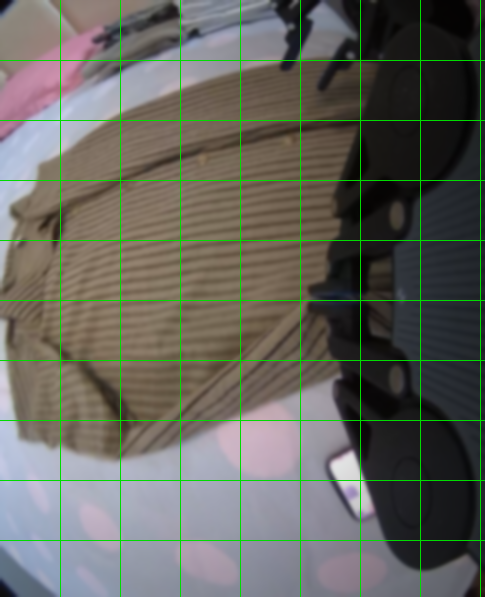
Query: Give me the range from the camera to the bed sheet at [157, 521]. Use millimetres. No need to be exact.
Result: 198 mm
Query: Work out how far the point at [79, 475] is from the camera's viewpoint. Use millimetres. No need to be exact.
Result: 232 mm
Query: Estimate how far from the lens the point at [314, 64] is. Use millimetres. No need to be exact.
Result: 265 mm
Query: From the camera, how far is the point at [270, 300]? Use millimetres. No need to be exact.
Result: 208 mm
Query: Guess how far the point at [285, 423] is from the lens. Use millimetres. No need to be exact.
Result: 188 mm
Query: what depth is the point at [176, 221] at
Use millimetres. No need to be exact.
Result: 252 mm
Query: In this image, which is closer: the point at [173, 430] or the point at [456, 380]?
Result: the point at [456, 380]
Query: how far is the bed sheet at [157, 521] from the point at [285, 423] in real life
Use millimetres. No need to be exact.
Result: 172 mm
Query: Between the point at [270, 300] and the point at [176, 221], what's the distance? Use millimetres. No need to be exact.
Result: 121 mm
